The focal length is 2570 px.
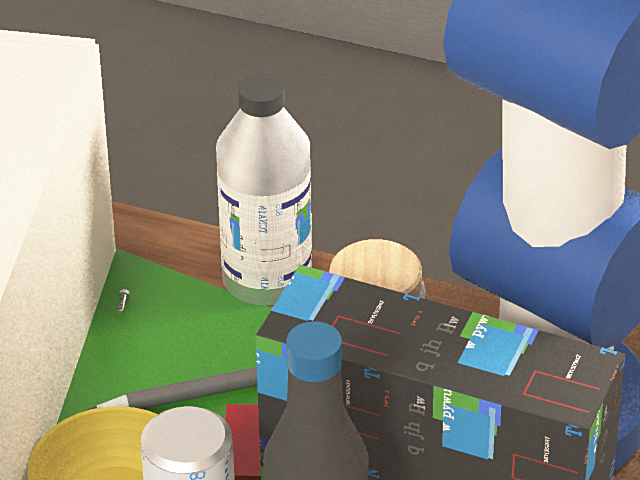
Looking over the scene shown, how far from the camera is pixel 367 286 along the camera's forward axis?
5.050 ft

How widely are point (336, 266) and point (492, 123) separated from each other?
179.4 cm

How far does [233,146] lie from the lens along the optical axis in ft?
5.536

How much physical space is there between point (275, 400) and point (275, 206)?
0.201 meters

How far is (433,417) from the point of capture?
4.903 ft

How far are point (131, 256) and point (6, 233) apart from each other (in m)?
0.260

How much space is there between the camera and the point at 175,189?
130.03 inches

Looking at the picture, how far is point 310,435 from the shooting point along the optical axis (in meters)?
1.428

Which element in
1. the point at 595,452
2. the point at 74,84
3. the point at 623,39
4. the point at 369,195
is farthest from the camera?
the point at 369,195

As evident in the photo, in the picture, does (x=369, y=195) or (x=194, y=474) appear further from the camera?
(x=369, y=195)

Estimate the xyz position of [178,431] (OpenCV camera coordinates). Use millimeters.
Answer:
(-82, 111, 1487)

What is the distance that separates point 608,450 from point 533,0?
28.3 centimetres

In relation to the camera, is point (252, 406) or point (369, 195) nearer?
point (252, 406)

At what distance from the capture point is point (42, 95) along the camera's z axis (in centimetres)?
164.4

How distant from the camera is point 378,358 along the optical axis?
1.493 meters

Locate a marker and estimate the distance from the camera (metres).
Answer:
(185, 390), 1.685 metres

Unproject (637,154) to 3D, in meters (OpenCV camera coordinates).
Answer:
(0.413, -0.111, 3.346)

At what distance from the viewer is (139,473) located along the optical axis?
1.640 metres
